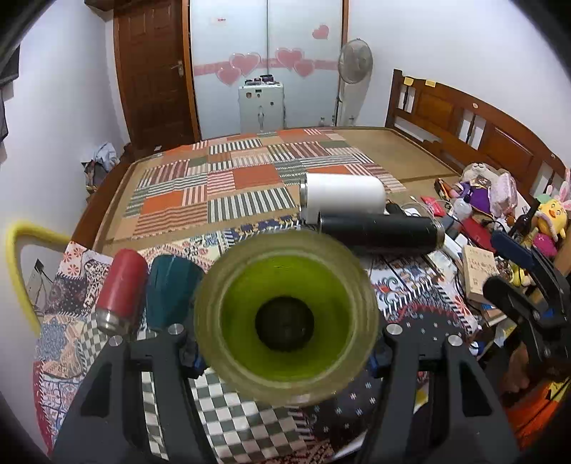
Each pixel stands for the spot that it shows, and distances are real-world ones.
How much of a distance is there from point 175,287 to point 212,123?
2038 millimetres

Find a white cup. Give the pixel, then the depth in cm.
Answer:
[344,196], 31.6 cm

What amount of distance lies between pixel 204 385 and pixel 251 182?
74.1cm

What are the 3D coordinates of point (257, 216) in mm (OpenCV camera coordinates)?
(-88, -42, 682)

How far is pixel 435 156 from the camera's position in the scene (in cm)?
115.9

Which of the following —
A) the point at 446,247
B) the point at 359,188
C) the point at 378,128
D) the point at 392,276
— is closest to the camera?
the point at 392,276

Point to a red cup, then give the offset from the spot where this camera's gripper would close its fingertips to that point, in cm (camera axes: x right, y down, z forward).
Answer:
[121,289], offset (-21.0, 4.2, 8.5)

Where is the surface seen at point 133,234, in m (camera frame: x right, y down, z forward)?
(-0.520, 0.014, 0.621)

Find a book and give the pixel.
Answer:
(480, 271)

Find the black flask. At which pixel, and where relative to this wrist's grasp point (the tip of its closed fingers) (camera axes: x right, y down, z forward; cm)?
(382, 232), offset (13.3, -3.1, 15.1)

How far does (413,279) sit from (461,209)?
0.50 metres

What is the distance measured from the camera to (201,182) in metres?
0.84

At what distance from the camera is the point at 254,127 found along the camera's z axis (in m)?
1.67

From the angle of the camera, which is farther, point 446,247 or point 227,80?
point 227,80

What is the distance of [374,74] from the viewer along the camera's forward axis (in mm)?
1453

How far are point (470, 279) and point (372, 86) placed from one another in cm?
186.8

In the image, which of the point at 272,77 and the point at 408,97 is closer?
the point at 408,97

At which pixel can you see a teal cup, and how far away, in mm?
(171,286), 210 mm

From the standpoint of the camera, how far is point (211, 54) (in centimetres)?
138.6

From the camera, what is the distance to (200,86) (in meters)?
1.57

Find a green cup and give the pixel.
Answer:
(286, 318)

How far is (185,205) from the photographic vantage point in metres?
0.73

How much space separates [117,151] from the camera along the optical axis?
185.4cm
